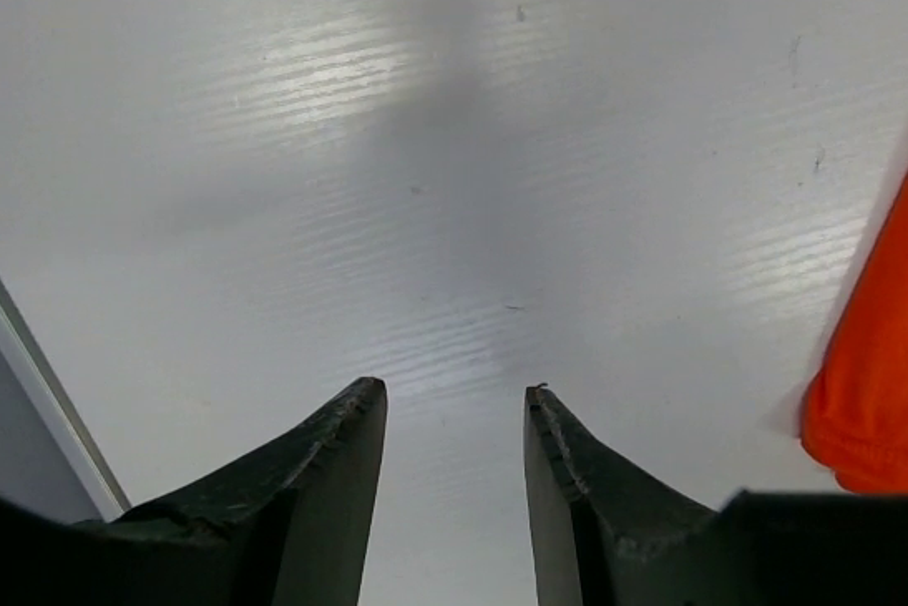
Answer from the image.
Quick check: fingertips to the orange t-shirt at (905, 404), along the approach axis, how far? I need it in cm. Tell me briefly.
To be level with the orange t-shirt at (905, 404), the gripper must still advance 6.0 centimetres.

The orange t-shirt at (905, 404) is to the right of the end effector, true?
yes

